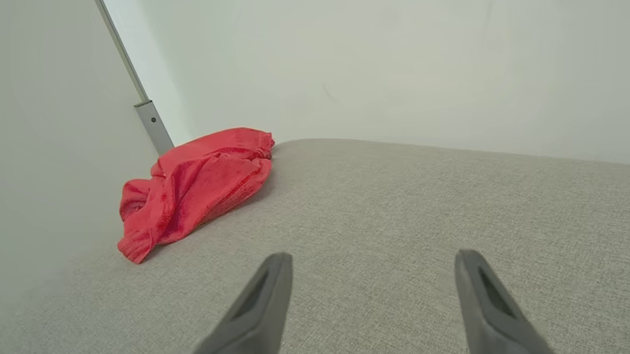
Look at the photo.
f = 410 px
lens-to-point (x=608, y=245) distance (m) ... 0.22
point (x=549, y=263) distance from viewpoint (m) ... 0.22
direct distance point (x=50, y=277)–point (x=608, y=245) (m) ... 0.51
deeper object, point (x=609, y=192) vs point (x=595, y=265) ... point (x=609, y=192)
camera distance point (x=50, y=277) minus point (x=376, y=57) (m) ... -0.23
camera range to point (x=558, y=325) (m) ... 0.18
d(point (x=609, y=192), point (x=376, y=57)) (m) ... 0.47
